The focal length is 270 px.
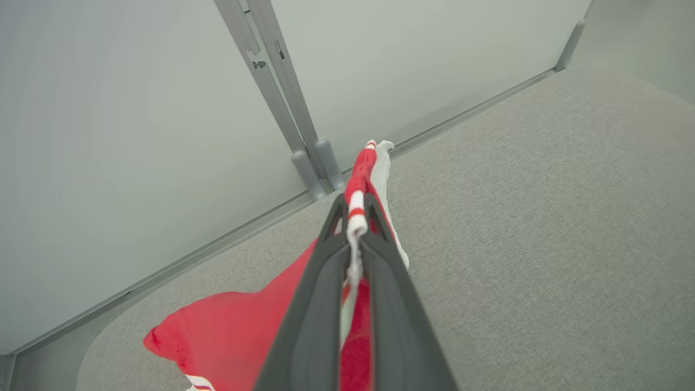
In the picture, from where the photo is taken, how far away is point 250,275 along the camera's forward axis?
0.38 meters

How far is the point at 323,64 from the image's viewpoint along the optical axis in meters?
0.53

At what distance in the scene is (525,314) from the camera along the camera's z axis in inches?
11.36

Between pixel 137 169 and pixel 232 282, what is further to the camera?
pixel 137 169

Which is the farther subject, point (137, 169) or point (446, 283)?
point (137, 169)

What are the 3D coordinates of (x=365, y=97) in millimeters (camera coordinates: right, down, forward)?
(46, -217, 643)

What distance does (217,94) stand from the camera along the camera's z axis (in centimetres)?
48.2

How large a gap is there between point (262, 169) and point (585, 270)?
2.042ft

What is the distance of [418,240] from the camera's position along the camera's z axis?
35.8cm

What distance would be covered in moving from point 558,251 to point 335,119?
1.651 ft

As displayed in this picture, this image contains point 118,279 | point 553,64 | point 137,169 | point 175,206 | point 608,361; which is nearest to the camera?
point 608,361

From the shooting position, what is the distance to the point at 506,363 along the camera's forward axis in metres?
0.27

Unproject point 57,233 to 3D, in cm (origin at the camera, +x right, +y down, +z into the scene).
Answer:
(-59.3, 9.6, 51.7)

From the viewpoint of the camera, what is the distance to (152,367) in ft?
1.07

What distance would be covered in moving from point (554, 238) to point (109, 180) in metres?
0.74

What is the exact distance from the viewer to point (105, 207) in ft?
1.74

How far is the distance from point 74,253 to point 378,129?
31.04 inches

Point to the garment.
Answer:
(239,332)
